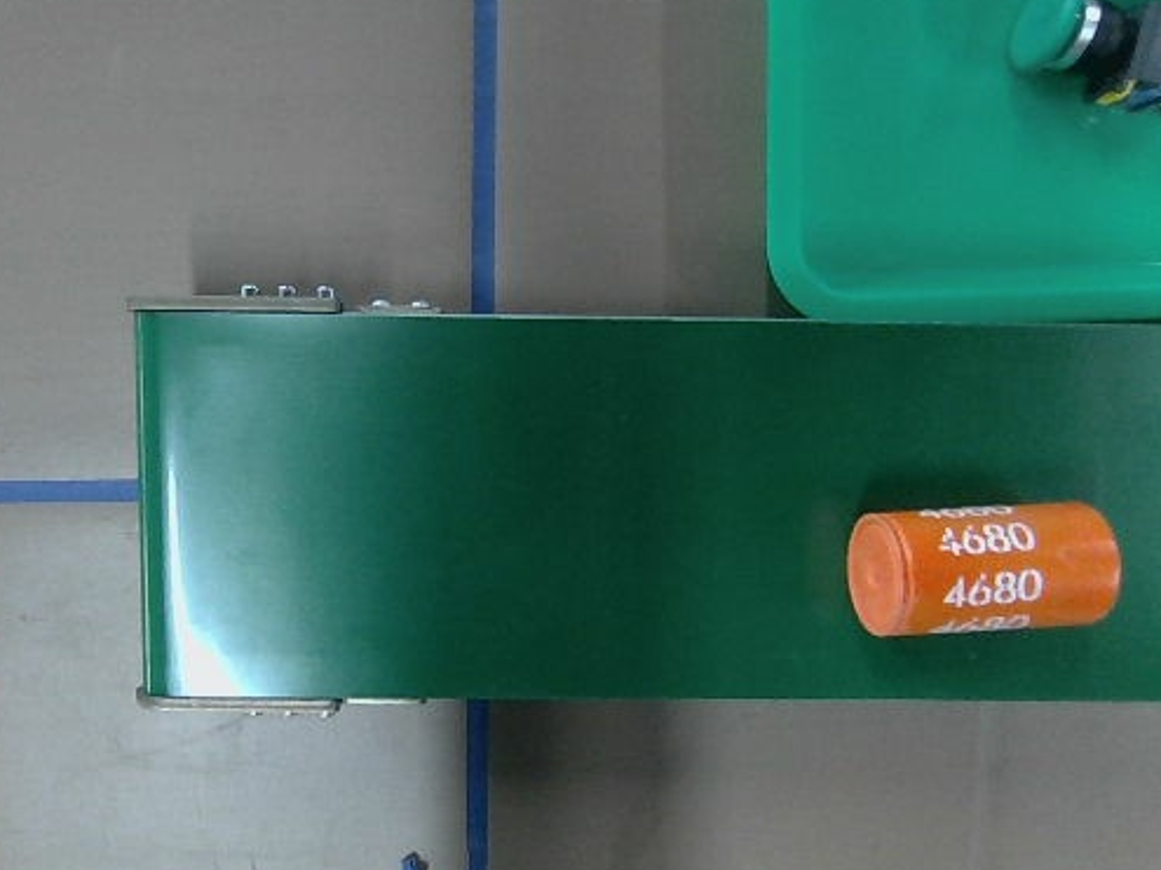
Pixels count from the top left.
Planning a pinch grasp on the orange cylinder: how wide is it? 1.7 inches.
